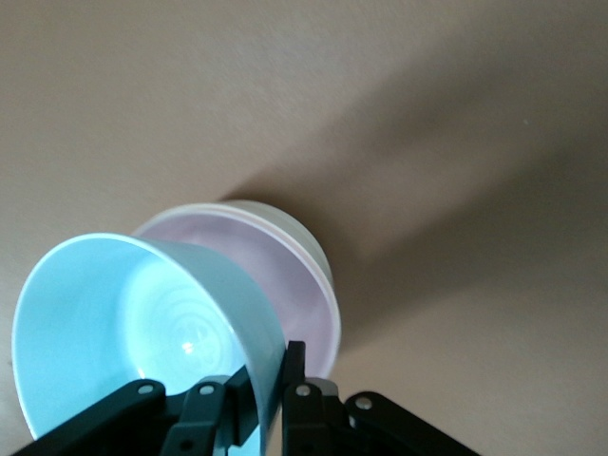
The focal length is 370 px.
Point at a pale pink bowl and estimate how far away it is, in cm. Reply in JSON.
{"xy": [290, 280], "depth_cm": 20.7}
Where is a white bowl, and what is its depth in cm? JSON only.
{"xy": [284, 219], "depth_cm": 19.2}
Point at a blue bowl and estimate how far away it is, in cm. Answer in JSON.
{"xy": [142, 323], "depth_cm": 18.1}
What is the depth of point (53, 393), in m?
0.15
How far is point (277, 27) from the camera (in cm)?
17.6
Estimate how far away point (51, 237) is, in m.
0.25
